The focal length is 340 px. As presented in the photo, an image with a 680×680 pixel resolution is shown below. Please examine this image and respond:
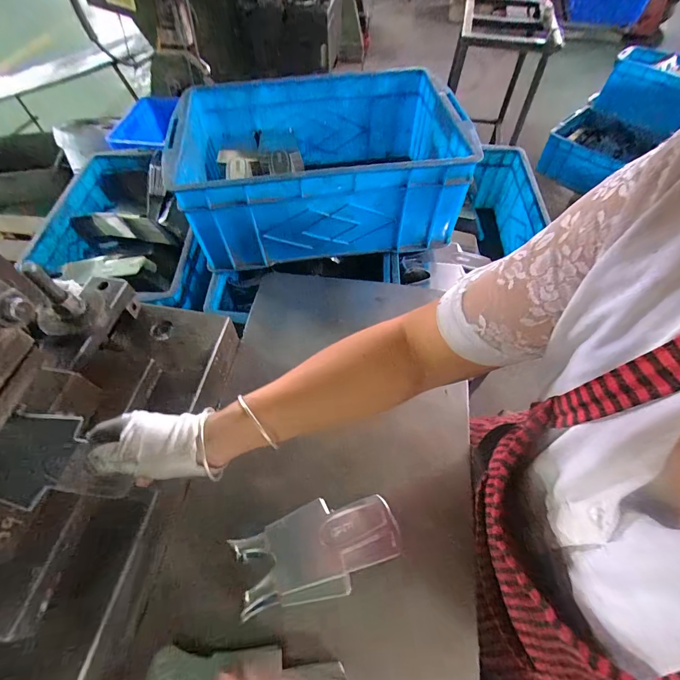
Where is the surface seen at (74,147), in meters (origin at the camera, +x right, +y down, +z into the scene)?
(-1.072, -0.776, 1.390)

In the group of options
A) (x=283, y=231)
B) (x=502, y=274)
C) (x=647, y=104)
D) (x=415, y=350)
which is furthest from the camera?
(x=647, y=104)

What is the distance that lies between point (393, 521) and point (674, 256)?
360mm

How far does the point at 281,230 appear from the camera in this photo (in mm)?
549

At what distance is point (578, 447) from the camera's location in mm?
219

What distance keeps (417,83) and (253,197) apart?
0.42 meters

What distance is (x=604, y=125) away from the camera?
52.38 inches

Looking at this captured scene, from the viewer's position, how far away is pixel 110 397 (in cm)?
37.9

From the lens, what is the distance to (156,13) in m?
1.08

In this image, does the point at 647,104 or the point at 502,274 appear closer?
the point at 502,274

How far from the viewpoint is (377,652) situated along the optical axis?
351mm

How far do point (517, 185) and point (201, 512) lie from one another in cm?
88.2

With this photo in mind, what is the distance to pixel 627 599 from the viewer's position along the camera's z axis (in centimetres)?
18.5

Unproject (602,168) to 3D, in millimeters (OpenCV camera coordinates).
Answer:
(1028, -672, 1350)

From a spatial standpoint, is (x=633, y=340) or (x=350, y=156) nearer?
(x=633, y=340)

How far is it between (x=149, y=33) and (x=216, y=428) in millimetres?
1573

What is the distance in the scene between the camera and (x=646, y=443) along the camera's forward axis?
18.2cm

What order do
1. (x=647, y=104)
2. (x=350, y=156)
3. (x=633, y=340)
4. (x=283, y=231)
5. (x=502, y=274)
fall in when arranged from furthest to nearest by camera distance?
(x=647, y=104) → (x=350, y=156) → (x=283, y=231) → (x=502, y=274) → (x=633, y=340)

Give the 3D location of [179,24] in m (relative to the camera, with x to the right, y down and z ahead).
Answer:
(-0.524, -1.025, 1.120)

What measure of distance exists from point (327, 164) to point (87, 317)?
57.3 cm

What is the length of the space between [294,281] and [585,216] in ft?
1.48

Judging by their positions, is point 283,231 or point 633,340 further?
point 283,231

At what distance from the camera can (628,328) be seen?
0.19 metres
